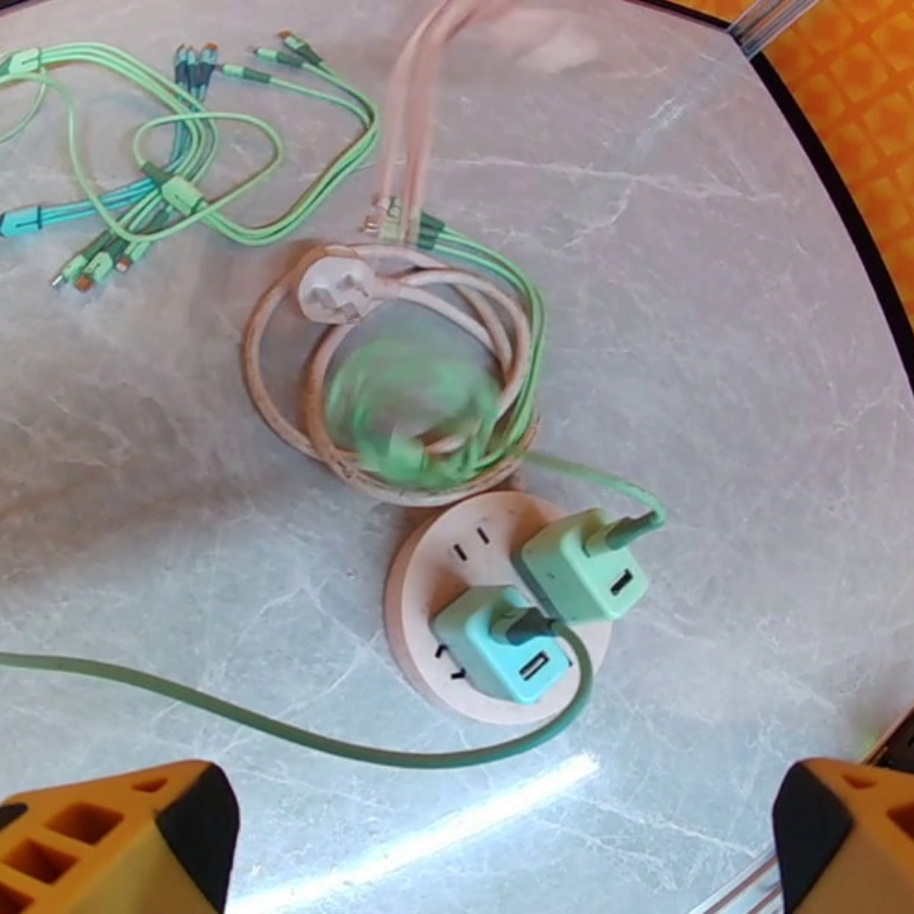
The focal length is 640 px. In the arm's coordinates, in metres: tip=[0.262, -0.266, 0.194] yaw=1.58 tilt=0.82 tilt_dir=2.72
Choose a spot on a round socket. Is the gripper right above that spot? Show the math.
Round socket: at (421, 599)
Going straight down, the gripper lands at: (320, 691)
Error right in the image ≈ 0.041 m
Error up in the image ≈ 0.043 m
Image right, in the arm's axes = (cos(yaw), sin(yaw)) = (cos(1.58), sin(1.58)) = (-0.009, 1.000)
Image up, in the arm's axes = (-sin(yaw), cos(yaw)) = (-1.000, -0.009)
Move = error right * image right + error up * image up = 0.041 * (-0.009, 1.000) + 0.043 * (-1.000, -0.009) = (-0.043, 0.041) m
Target = tip + move = (0.262, -0.266) + (-0.043, 0.041) = (0.219, -0.225) m
Length of the move = sqrt((-0.043)^2 + 0.041^2) = 0.059 m
Lined up (within 0.02 m)? 0.059 >= 0.02, so no
